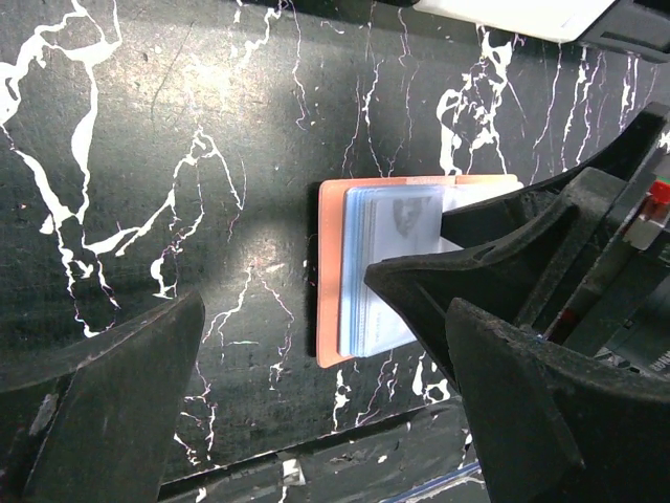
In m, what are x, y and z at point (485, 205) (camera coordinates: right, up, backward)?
(0.086, 0.026, -0.224)

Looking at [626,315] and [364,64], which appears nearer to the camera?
[626,315]

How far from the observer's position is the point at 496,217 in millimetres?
221

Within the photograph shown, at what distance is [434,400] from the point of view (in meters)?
0.301

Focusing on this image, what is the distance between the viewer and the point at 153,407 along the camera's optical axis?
0.110 meters

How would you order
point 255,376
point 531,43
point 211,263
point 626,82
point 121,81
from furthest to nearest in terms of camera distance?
point 626,82 → point 531,43 → point 255,376 → point 211,263 → point 121,81

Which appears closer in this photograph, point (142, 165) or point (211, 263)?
point (142, 165)

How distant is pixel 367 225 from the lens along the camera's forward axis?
21.6cm

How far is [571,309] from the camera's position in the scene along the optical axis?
0.145m

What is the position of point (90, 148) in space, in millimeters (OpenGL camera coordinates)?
(-94, 42, -162)

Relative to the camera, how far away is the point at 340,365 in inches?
9.82

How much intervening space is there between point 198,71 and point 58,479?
0.513ft

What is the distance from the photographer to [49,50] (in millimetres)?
149

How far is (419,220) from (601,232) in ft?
0.387

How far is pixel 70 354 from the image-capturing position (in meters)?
0.091

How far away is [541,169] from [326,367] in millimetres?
214

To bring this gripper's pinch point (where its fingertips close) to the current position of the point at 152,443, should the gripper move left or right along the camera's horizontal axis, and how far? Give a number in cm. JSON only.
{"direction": "left", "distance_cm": 4.5}

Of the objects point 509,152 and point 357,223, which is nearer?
point 357,223

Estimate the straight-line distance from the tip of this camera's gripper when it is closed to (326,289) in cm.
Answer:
7.3

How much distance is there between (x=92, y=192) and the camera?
0.165 meters

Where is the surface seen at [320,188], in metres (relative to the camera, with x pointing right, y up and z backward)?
(-0.003, 0.034, -0.210)

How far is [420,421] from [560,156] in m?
0.225

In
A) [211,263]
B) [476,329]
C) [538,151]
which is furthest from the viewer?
[538,151]

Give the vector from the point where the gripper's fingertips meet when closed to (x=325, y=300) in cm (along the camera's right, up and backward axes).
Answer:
(0.0, -0.6, -7.5)

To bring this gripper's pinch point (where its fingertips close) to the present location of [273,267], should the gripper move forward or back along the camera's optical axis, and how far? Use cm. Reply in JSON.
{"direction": "forward", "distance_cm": 6.3}

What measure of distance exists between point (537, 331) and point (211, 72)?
16.6cm

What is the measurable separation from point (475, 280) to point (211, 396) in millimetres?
144
